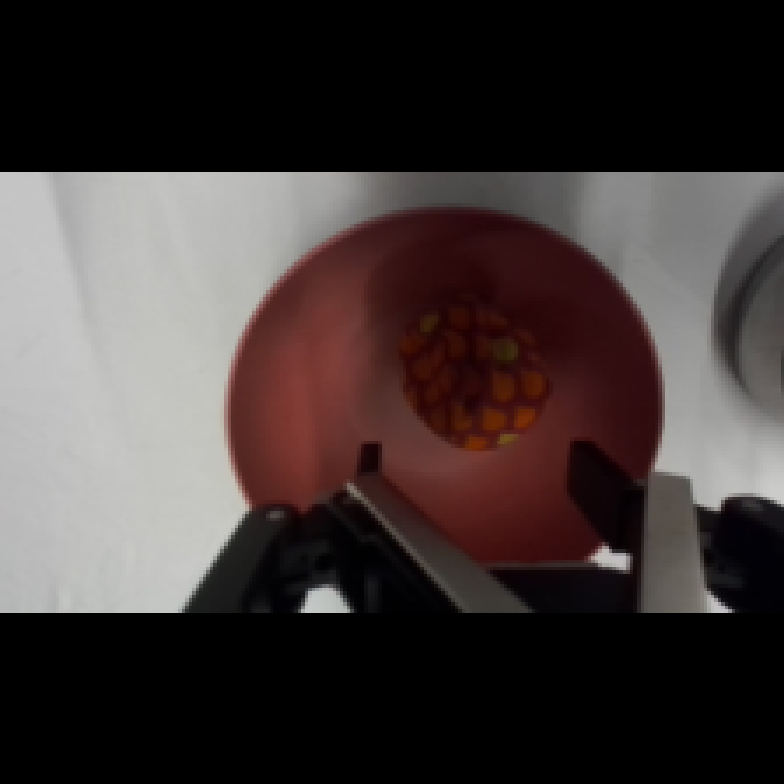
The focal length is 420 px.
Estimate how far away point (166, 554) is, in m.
0.259
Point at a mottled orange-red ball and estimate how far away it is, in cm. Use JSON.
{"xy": [474, 376], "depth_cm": 20.5}
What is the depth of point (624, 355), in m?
0.170
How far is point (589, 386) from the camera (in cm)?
19.4
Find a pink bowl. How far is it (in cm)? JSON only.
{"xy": [288, 404], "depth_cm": 20.3}
